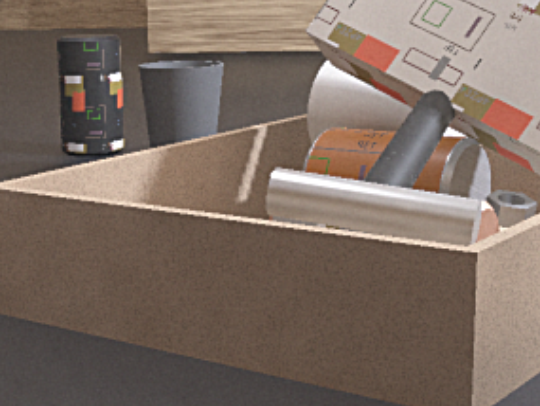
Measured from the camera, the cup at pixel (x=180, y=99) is 108.3cm away.
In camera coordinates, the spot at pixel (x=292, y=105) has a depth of 165.8cm.
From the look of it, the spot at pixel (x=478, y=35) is 81.2cm from the camera.
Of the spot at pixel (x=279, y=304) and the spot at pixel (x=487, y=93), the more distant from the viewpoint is the spot at pixel (x=487, y=93).
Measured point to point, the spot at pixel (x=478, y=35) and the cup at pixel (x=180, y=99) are 34.3cm apart.
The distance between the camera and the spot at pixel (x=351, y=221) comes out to 66.4cm.
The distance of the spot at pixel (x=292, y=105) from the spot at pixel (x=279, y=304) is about 108.0cm.
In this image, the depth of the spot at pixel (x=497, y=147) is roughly 82.8cm.
